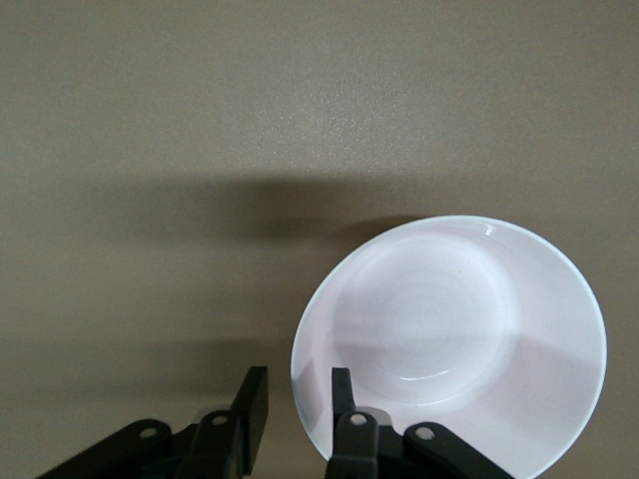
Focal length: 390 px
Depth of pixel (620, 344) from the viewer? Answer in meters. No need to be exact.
Around 0.19 meters.
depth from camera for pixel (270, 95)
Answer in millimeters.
Looks like 164 millimeters.
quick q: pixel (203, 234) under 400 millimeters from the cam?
Yes
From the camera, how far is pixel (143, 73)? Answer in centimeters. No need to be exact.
It's roughly 16 centimeters from the lens.
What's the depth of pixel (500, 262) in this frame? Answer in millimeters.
Somewhere near 171 millimeters.
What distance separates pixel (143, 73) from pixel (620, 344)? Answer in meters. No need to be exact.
About 0.26 meters, straight-line.
